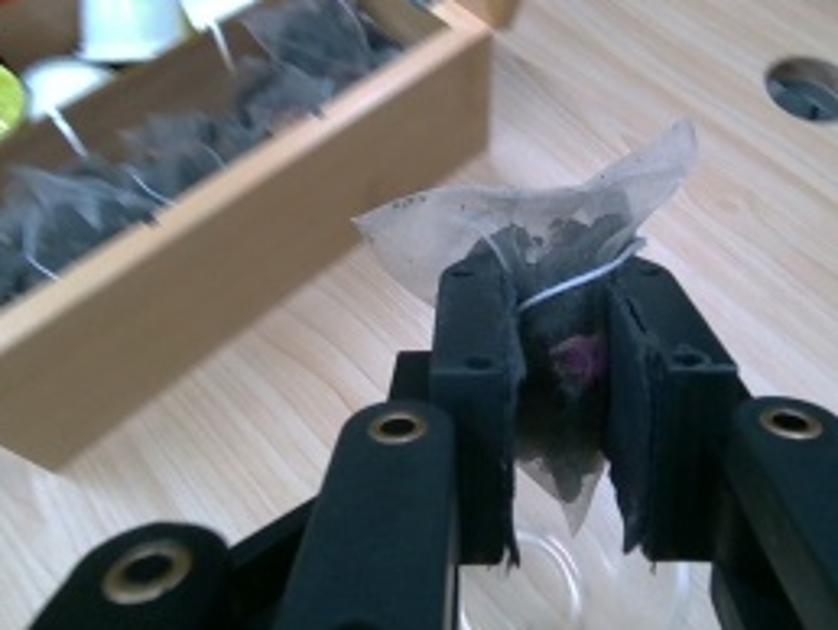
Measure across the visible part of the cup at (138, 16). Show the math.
Actual size: about 4.1 cm
Opposite edges: (81, 13), (182, 19)
Apparent size = sqrt((182 - 81)^2 + (19 - 13)^2) = 101 px
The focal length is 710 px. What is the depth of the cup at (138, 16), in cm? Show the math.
Distance from the camera = focal length * actual size / apparent size = 710 * 4.1 / 101 = 28.8 cm
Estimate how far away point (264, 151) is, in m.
0.248
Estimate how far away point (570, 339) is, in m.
0.099
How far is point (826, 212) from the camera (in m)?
0.332
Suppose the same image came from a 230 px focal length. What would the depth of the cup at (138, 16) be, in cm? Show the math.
Distance from the camera = focal length * actual size / apparent size = 230 * 4.1 / 101 = 9.3 cm
